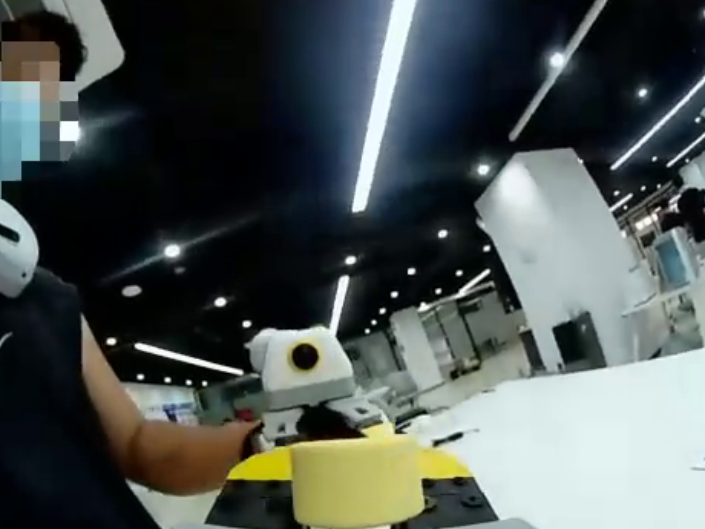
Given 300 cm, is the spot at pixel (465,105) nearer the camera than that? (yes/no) Yes
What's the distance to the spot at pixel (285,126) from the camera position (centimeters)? 217.8
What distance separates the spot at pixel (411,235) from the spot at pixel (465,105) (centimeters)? 202.4
